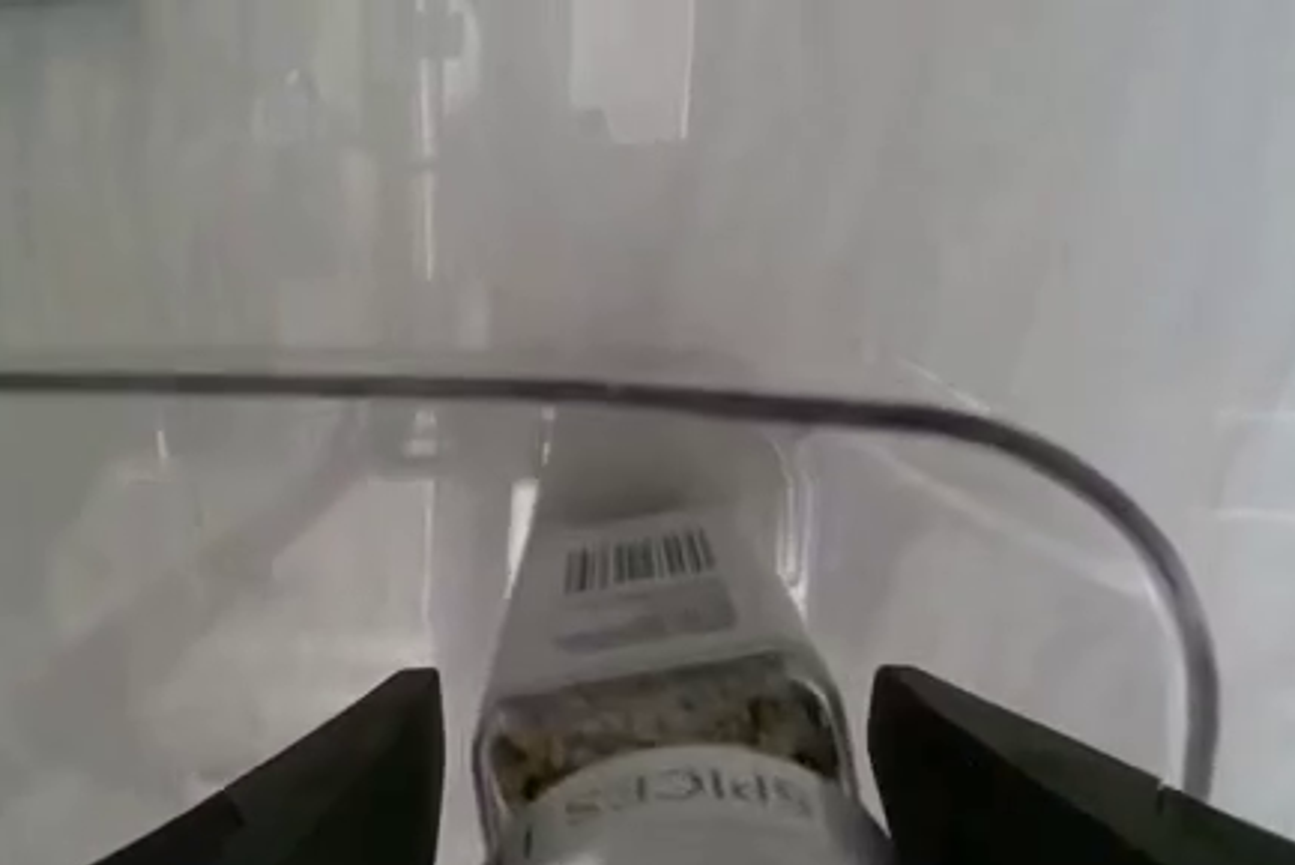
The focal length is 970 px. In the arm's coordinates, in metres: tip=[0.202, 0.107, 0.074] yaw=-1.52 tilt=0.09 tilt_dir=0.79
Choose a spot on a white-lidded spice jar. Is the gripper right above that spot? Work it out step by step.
White-lidded spice jar: pixel (659, 812)
Spot straight below the gripper: (670, 709)
Offset right in the picture ≈ -0.002 m
Offset up in the picture ≈ 0.001 m
Picture right, in the arm's axes = (cos(yaw), sin(yaw)) = (cos(-1.52), sin(-1.52)) = (0.051, -0.999)
Picture up, in the arm's axes = (-sin(yaw), cos(yaw)) = (0.999, 0.051)
Move = offset right × picture right + offset up × picture up = -0.002 × (0.051, -0.999) + 0.001 × (0.999, 0.051) = (0.001, 0.002) m
Target = tip + move = (0.202, 0.107) + (0.001, 0.002) = (0.203, 0.109) m
Distance to move = √(0.001² + 0.002²) = 0.002 m
Lined up (within 0.02 m)? 0.002 < 0.02, so yes
